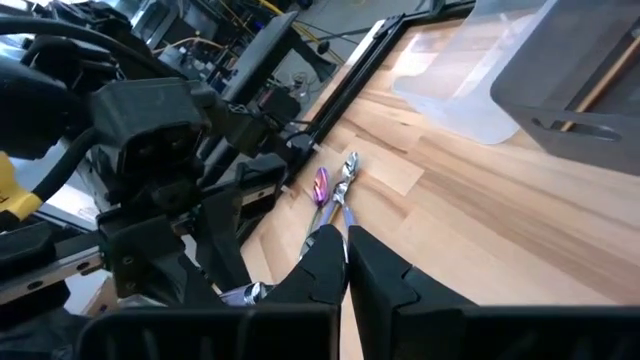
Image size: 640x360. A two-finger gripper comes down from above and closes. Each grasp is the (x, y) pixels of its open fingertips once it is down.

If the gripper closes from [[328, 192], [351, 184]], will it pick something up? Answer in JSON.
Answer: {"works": false, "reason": "finger_hits_object"}

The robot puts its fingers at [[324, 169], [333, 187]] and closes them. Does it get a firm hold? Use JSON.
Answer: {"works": false, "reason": "slips"}

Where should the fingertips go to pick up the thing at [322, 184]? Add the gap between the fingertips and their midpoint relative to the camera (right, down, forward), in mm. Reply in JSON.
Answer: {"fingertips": [[310, 199], [340, 182]], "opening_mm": 74, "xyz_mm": [15, 16, 553]}

